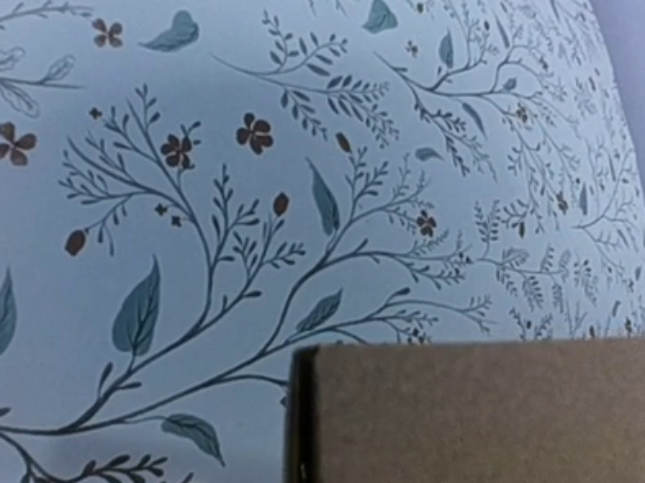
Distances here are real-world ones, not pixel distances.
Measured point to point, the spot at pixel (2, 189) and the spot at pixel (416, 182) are 193 millimetres apart.
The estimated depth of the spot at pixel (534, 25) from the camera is 443 millimetres.
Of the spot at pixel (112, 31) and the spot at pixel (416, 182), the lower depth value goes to the spot at pixel (112, 31).
